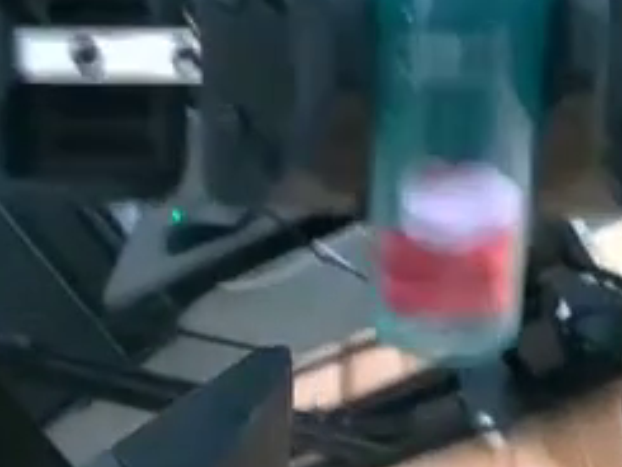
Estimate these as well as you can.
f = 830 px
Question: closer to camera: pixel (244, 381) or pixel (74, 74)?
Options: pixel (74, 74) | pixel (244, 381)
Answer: pixel (244, 381)

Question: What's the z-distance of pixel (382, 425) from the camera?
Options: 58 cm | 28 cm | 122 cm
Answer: 58 cm

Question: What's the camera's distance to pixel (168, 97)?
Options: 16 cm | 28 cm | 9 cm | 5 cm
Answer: 16 cm

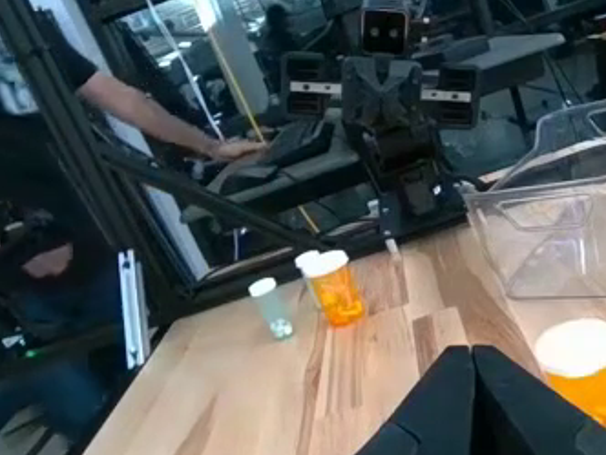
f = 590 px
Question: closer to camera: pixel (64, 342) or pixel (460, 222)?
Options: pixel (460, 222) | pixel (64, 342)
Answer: pixel (460, 222)

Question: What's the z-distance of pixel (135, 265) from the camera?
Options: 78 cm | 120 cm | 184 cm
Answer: 78 cm

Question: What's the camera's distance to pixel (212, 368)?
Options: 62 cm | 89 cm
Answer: 62 cm

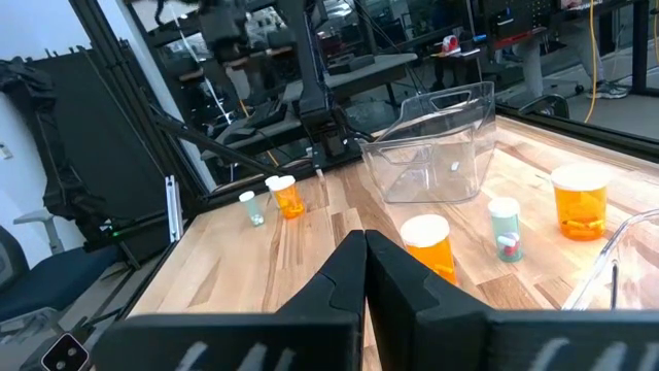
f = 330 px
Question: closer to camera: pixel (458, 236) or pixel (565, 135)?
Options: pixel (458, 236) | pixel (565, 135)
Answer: pixel (458, 236)

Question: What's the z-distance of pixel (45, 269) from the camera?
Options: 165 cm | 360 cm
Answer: 165 cm

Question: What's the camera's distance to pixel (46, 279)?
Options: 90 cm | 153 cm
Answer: 153 cm

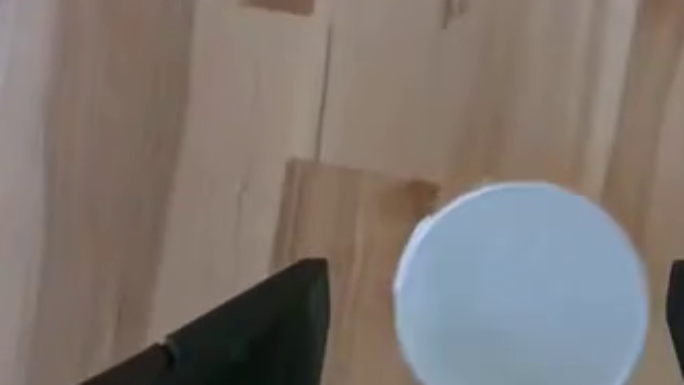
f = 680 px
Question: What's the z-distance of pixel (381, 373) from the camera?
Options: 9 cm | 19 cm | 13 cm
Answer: 19 cm

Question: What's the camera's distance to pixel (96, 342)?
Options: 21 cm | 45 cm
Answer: 21 cm

